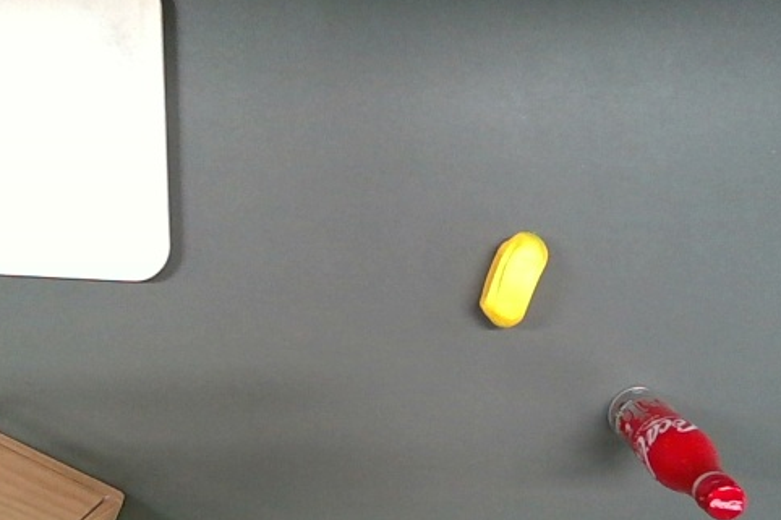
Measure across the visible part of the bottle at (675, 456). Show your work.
Real size ≈ 5.0 cm
Edges: (655, 477), (701, 431)
Size in pixels = √((701 - 655)² + (477 - 431)²) = 65 px
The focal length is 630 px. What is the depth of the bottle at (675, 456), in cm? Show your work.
Distance = focal length · real size / size in pixels = 630 · 5.0 / 65 = 48.5 cm
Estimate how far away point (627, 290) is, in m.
0.563
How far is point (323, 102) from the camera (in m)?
0.536
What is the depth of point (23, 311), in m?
0.590
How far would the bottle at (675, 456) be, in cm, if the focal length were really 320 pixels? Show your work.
Distance = focal length · real size / size in pixels = 320 · 5.0 / 65 = 24.6 cm
